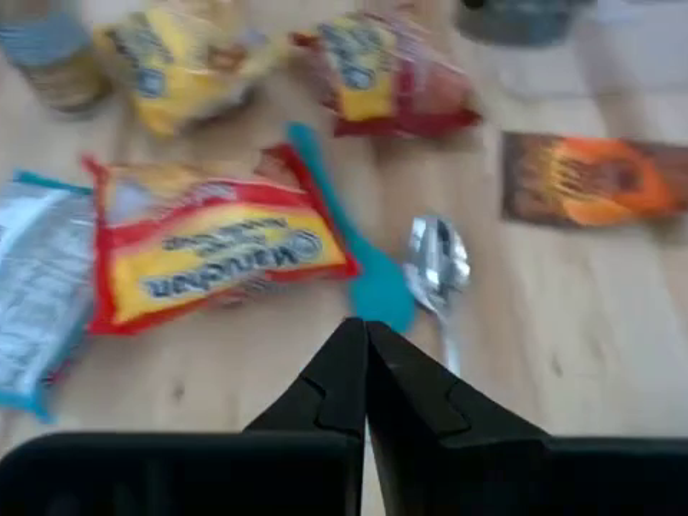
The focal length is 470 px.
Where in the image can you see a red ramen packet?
(224, 261)

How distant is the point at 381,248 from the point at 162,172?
0.143m

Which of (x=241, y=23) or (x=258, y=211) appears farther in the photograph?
(x=241, y=23)

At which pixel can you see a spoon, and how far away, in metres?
(437,261), 0.282 metres

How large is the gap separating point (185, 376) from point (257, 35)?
0.237 metres

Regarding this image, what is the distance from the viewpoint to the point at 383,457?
8.5 centimetres

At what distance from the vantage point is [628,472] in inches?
1.43

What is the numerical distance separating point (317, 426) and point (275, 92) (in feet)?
1.140

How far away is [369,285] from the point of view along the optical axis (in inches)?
10.99

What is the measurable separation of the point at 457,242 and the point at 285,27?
255 mm

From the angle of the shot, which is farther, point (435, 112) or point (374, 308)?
point (435, 112)

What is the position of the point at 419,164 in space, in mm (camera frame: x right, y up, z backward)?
(54, 67, -339)

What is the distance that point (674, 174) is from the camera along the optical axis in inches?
11.90

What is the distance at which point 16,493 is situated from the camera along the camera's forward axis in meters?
0.034

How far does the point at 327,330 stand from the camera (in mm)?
280

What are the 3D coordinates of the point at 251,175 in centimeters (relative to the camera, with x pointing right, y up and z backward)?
(-5.7, 5.0, -28.4)

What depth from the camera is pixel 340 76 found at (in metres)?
0.316

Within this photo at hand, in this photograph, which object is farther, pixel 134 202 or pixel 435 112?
pixel 435 112

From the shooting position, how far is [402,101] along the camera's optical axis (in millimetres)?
316
